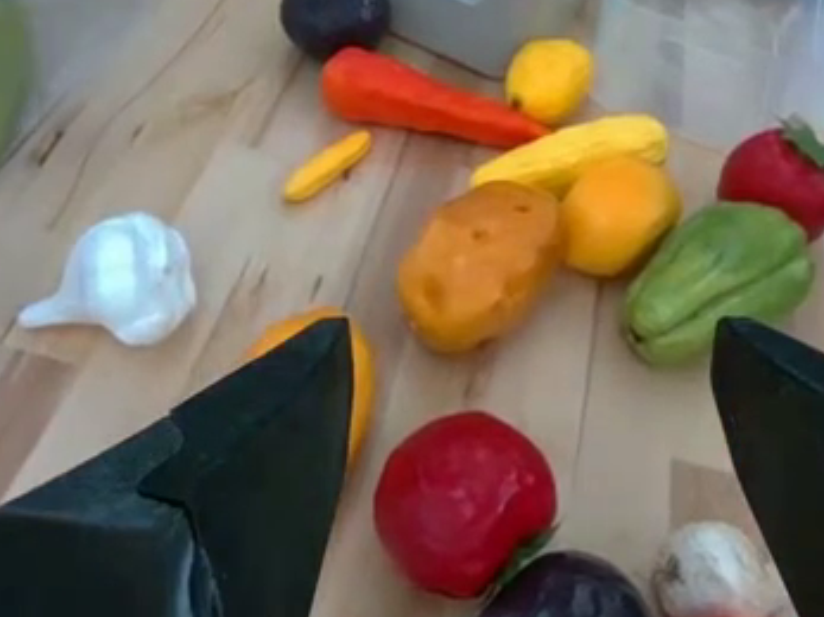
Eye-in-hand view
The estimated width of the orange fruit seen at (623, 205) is 5 centimetres.
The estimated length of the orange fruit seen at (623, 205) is 7 centimetres.
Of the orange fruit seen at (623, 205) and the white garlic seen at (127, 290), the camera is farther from the orange fruit.
